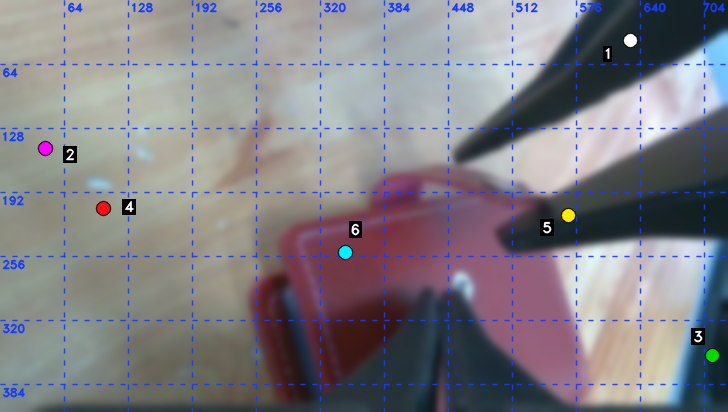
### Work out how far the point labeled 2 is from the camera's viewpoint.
Approximately 114mm.

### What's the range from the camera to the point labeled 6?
I'd estimate 138mm.

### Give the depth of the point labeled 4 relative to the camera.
The camera is 119mm from the point labeled 4.

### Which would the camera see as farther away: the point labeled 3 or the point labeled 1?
The point labeled 3 is more distant.

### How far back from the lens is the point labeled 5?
I'd estimate 133mm.

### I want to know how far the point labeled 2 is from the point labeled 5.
About 102mm apart.

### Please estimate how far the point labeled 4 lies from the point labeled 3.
Somewhere around 343mm.

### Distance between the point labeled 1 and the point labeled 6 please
Estimated: 73mm.

